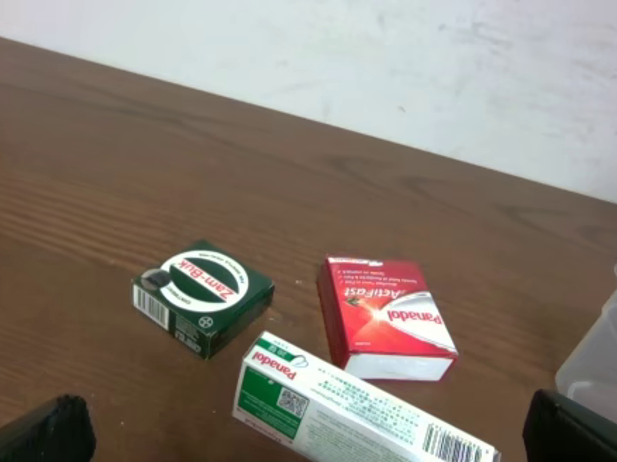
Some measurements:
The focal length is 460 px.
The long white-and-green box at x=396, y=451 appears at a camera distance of eight inches.
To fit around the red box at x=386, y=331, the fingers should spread three inches.
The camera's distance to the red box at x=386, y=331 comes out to eleven inches.
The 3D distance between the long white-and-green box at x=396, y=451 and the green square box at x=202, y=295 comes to six inches.
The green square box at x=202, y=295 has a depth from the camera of eleven inches.
